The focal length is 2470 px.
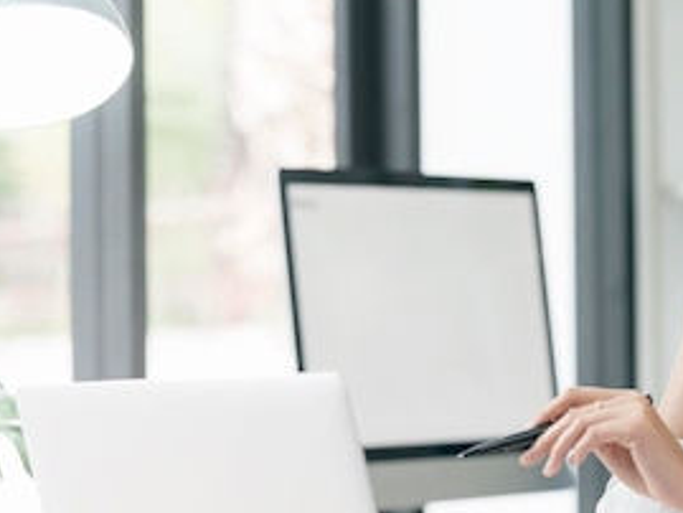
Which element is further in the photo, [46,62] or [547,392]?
[547,392]

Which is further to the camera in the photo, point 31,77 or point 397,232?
point 397,232

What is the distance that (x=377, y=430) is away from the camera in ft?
11.0

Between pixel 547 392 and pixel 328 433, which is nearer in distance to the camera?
pixel 328 433

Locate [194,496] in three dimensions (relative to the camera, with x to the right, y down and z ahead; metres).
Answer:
(-0.11, 0.18, 1.87)

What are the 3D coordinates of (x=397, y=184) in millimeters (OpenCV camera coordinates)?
(78, -101, 3458)

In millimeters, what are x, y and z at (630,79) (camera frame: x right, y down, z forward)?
(547, -334, 4652)

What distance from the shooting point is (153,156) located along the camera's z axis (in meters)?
3.68

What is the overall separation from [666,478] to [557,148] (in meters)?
2.58

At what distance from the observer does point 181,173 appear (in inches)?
146

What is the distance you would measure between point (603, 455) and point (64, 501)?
457mm

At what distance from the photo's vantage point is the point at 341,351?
3.33 metres

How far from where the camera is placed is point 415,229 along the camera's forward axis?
3471 mm

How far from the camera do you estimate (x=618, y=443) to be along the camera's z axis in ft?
6.70

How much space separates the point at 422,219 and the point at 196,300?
0.43 metres

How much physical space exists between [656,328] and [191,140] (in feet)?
4.10

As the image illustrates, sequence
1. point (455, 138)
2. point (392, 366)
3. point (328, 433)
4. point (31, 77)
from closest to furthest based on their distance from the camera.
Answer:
point (328, 433) → point (31, 77) → point (392, 366) → point (455, 138)

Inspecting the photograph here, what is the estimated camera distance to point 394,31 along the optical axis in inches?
164

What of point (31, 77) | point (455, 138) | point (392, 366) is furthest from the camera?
point (455, 138)

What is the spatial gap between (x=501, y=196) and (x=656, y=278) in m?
1.07

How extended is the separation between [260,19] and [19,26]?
152cm

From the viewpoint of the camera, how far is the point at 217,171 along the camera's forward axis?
3785 millimetres

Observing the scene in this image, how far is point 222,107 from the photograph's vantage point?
149 inches
